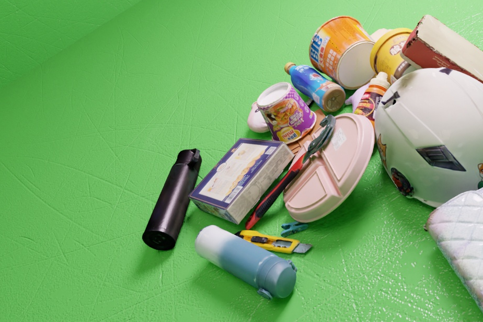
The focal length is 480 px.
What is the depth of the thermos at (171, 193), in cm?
104.8
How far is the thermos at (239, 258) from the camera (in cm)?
82.7
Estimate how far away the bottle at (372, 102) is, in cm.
94.7
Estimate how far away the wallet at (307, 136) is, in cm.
103.9
